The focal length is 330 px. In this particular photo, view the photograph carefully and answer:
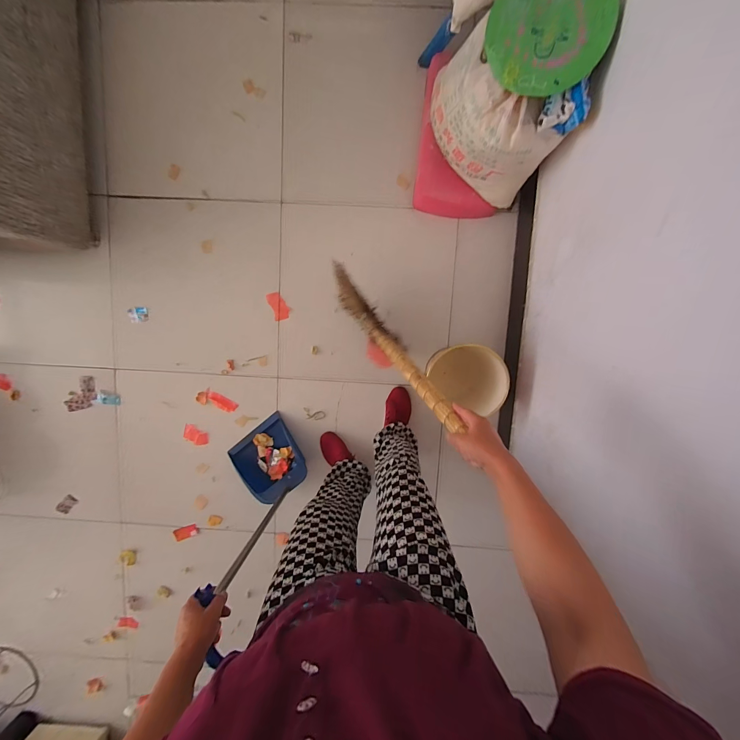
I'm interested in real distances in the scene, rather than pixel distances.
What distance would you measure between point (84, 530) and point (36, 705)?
860mm

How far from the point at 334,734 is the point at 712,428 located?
22.47 inches

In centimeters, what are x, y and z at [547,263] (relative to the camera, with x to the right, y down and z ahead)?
(50.3, -30.3, 92.9)

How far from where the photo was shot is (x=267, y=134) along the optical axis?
112.5 centimetres

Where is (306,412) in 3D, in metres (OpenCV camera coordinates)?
(-0.237, 0.157, 1.211)

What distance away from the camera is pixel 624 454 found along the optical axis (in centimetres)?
59.7

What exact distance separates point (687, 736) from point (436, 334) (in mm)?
1054

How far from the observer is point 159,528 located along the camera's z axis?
1.291 metres

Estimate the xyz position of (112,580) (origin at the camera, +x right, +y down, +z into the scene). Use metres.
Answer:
(-1.037, 0.849, 1.320)

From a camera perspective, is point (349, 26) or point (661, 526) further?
point (349, 26)

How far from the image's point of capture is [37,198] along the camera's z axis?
1.001 metres

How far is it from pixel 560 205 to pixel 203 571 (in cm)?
175.5

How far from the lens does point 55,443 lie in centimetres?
146.1

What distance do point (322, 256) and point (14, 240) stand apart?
37.37 inches

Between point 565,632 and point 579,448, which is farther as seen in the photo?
point 579,448

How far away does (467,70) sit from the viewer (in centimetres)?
75.1

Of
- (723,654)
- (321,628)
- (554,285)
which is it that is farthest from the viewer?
(554,285)

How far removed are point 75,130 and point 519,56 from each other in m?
1.359

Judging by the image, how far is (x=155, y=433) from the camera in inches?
48.24

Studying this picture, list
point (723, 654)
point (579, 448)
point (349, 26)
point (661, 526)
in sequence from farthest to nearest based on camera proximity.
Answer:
point (349, 26), point (579, 448), point (661, 526), point (723, 654)

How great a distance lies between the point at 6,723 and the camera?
135.8cm

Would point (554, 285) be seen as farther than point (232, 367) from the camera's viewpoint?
No

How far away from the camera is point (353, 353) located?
1.198 metres
